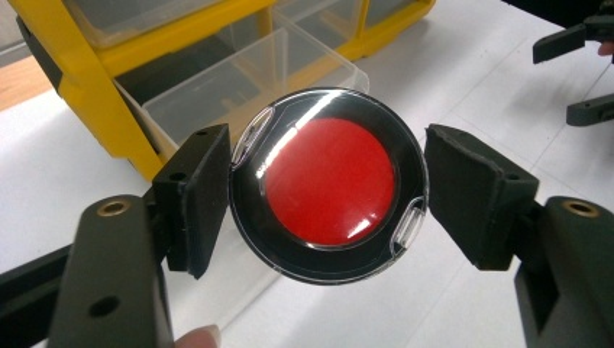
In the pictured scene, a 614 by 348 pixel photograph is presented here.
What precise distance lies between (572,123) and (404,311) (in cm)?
21.2

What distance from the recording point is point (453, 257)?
0.245 m

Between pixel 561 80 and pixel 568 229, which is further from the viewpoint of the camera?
pixel 561 80

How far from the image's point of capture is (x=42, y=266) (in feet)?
0.204

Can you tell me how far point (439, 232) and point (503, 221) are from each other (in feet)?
0.629

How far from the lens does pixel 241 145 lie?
0.294 feet

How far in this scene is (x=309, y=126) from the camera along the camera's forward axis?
9.2cm

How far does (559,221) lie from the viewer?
2.50 inches

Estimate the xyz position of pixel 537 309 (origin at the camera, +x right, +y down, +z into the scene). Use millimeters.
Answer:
(48, 28, 64)

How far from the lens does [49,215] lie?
9.65 inches

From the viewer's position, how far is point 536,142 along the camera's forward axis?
0.313m

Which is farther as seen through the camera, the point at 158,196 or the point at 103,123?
the point at 103,123

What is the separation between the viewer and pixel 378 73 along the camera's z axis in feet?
1.158

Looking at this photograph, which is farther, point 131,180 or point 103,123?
point 131,180

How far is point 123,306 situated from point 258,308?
18.6cm

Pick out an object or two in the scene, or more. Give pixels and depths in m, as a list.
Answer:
- open drawer (254, 80): 0.230 m

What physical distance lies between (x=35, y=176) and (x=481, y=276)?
14.60 inches

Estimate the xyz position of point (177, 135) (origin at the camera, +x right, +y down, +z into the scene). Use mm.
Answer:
(-89, -26, 214)
